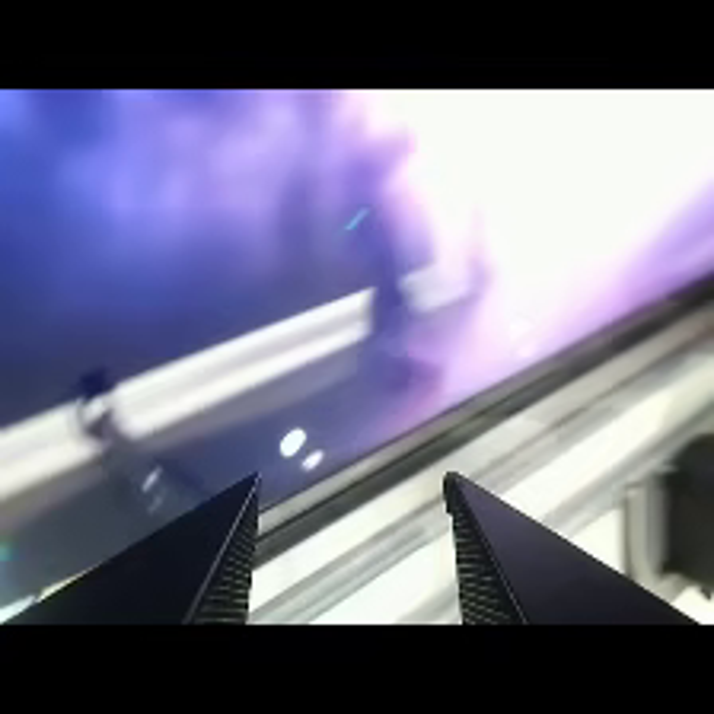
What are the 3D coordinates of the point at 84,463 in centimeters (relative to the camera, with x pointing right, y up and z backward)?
(-11.9, -4.5, -36.8)

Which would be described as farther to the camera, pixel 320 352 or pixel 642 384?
pixel 642 384

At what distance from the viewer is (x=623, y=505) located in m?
0.67

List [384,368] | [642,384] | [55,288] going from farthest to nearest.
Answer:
1. [642,384]
2. [384,368]
3. [55,288]

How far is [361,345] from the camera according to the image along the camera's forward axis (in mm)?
455

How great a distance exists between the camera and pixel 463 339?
50.7 centimetres

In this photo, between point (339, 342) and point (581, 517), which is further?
point (581, 517)

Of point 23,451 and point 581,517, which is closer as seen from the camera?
point 23,451

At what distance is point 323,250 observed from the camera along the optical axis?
42.2 centimetres

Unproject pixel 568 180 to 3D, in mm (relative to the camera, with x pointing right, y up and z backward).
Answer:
(165, 132, -534)

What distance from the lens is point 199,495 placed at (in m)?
0.41

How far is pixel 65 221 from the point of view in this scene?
1.104 feet

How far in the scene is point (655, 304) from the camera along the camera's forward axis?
636 mm

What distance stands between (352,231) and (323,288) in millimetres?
36

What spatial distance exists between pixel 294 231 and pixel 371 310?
0.07m

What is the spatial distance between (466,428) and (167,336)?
0.24 meters

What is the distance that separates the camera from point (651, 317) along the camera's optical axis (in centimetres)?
63.9

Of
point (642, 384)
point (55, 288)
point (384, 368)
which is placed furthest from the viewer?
point (642, 384)

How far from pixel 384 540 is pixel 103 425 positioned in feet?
0.70

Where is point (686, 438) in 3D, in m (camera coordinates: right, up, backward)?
(0.331, -0.064, -0.715)

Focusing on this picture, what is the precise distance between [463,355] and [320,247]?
14.3 cm

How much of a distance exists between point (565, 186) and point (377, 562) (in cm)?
28.9

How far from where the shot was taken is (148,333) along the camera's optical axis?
372 mm
